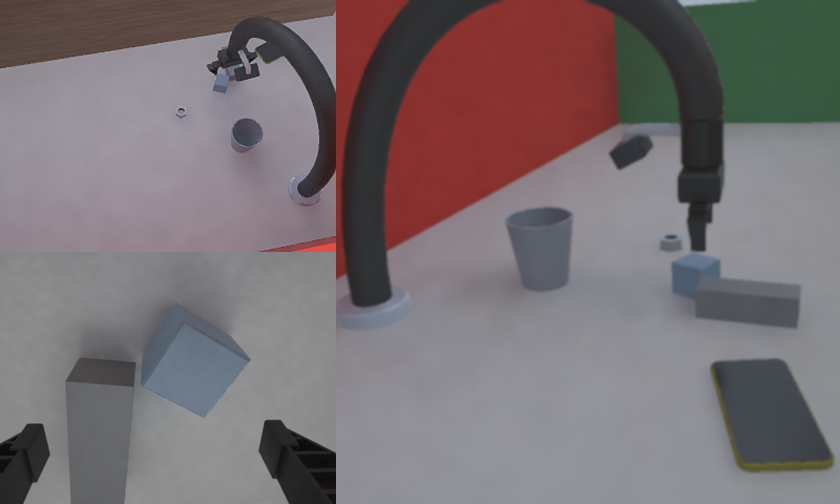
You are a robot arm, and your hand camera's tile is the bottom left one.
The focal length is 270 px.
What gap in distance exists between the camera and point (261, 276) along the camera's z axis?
0.167m

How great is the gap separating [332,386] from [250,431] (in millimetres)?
66

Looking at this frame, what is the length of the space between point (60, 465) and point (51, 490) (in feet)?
0.102

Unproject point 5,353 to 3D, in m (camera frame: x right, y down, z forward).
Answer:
(-0.109, -0.016, 0.178)

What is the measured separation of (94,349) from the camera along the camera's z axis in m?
0.181

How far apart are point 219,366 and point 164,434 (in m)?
0.092

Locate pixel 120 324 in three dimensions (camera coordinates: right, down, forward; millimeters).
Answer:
(-30, -34, 174)

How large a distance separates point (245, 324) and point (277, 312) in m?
0.021

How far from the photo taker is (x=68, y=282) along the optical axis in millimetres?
161

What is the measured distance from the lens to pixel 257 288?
17.0 centimetres

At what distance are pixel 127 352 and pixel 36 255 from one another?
7.8 centimetres

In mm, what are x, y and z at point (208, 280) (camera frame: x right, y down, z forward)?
(24, -58, 166)

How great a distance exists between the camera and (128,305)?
0.169 m

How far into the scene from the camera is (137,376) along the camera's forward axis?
191 mm

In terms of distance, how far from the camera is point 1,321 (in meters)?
0.168

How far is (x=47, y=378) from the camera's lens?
0.187 m

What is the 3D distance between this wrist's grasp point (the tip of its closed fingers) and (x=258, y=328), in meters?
0.110

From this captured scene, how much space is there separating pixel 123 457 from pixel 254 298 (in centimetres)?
13.0

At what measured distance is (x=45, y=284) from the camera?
16.0 centimetres
